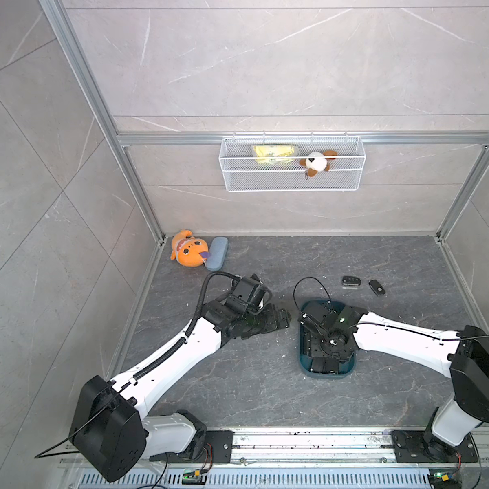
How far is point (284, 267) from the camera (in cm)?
112.9
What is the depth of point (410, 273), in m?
1.108
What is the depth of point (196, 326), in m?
0.539
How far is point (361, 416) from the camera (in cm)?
80.2
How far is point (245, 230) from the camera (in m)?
1.274
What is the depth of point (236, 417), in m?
0.801
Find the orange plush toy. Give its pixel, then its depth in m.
(188, 250), 1.070 m
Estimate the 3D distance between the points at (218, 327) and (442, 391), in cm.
68.5
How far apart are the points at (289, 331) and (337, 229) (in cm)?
51.1
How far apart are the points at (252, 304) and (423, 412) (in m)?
0.575
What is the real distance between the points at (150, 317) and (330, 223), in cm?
76.7
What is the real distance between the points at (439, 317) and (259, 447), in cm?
68.7
